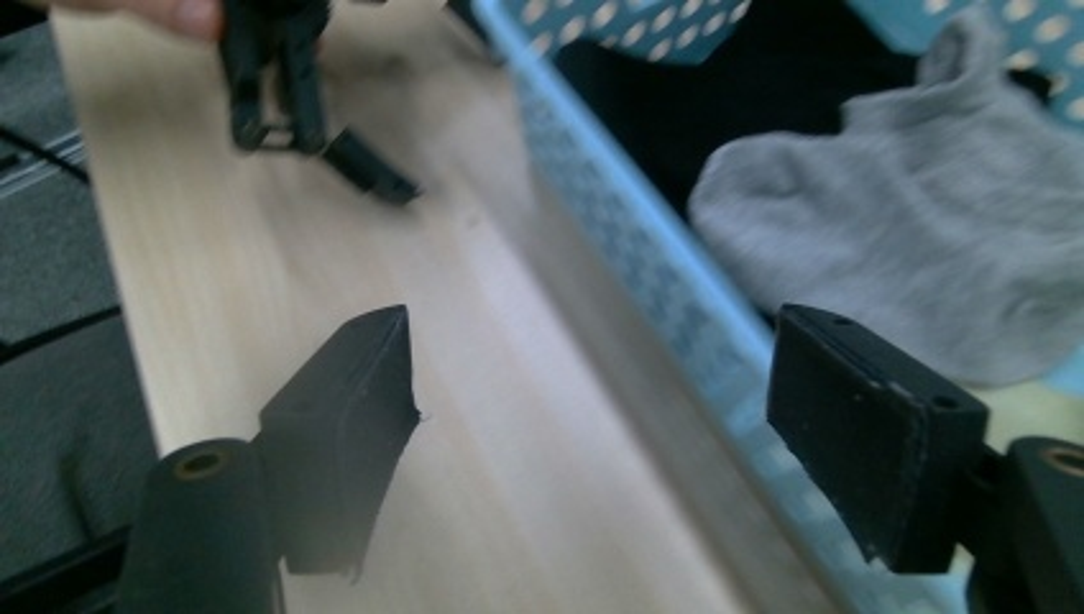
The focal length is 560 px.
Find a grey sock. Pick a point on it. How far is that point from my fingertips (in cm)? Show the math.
Where the fingertips would meet: at (585, 339), depth ≈ 11.2 cm
Grey sock: at (921, 241), depth ≈ 20.3 cm
Ahead = object depth - fingertip depth = 20.3 - 11.2 = 9.1 cm
Right of the fingertips ≈ 13.1 cm
Down from the fingertips ≈ -3.0 cm
Total distance = √(ahead² + right² + down²) = √(9.1² + 13.1² + (-3.0)²) = 16.2 cm
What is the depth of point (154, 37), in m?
0.31
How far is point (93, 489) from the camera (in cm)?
27.7
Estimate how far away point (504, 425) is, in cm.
20.5
